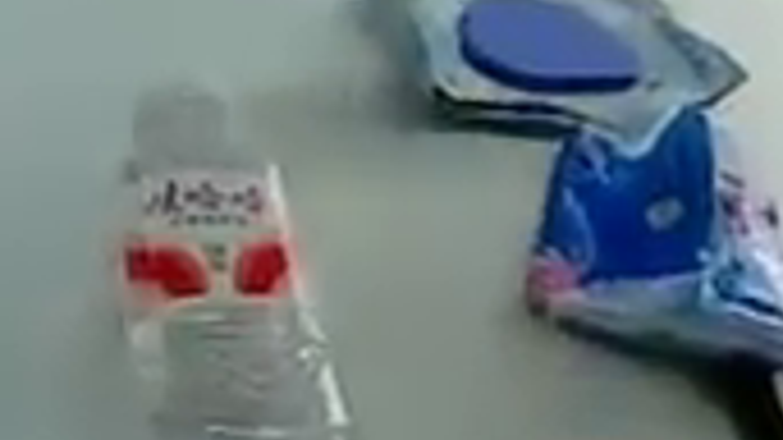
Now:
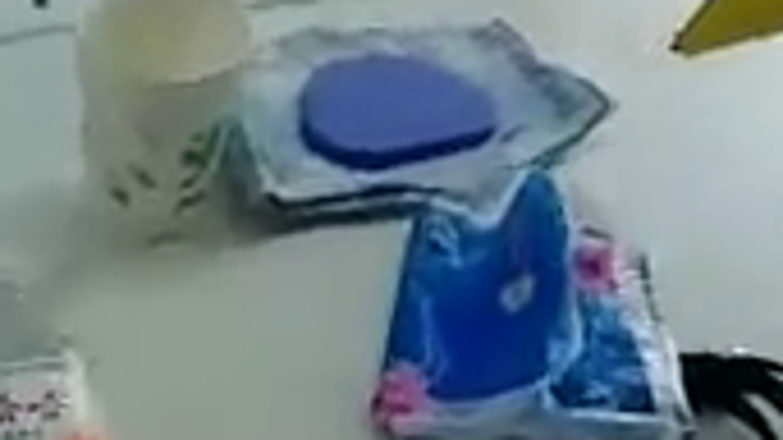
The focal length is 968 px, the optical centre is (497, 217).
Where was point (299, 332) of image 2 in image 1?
[452, 217]
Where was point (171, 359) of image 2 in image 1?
[334, 216]
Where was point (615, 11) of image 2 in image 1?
out of view
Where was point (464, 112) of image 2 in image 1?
[611, 58]
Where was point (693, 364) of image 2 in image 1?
out of view
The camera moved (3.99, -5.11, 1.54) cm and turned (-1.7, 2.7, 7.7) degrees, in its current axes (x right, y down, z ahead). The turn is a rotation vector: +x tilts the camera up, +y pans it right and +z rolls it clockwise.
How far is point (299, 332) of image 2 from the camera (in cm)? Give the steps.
Match in image 1: (452, 217)
Lens distortion: small
Corrected for the turn = (452, 217) rotated by (1.7, -2.7, -7.7) degrees = (405, 197)
Parallax in y = 197 - 332 = -135 px
Pixels from centre = 197 - 217 = -20 px
Depth = (focal length * move down - pixels from centre * move ahead) / parallax = (968 * (-5.11) - (-20) * 1.54) / (-135) = (-4946.48 - (-30.8)) / (-135) = -4915.68 / (-135) = 36.4 cm
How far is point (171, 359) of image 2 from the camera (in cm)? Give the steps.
Match in image 1: (334, 216)
Lens distortion: too large to triangulate
Depth: about 32.4 cm
